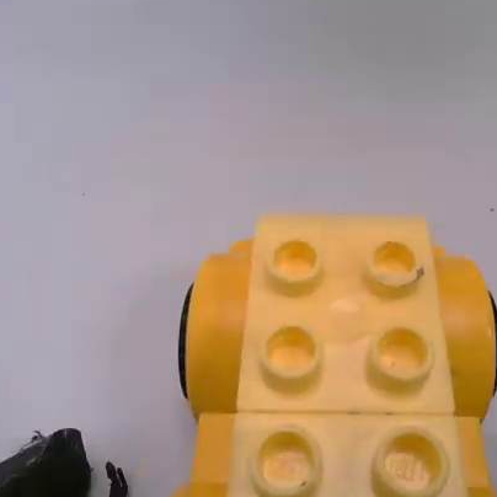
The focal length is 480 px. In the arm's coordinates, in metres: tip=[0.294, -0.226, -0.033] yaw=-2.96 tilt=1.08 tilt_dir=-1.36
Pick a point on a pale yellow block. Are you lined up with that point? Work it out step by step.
Pale yellow block: at (322, 287)
Going straight down, the gripper lands at: (320, 459)
Error right in the picture ≈ 0.001 m
Error up in the picture ≈ 0.019 m
Picture right, in the arm's axes = (cos(yaw), sin(yaw)) = (cos(-2.96), sin(-2.96)) = (-0.984, -0.181)
Picture up, in the arm's axes = (-sin(yaw), cos(yaw)) = (0.181, -0.984)
Move = error right × picture right + error up × picture up = 0.001 × (-0.984, -0.181) + 0.019 × (0.181, -0.984) = (0.002, -0.019) m
Goal = tip + move = (0.294, -0.226) + (0.002, -0.019) = (0.296, -0.245) m
Length of the move = √(0.002² + (-0.019)²) = 0.019 m
Lined up (within 0.02 m)? 0.019 < 0.02, so yes
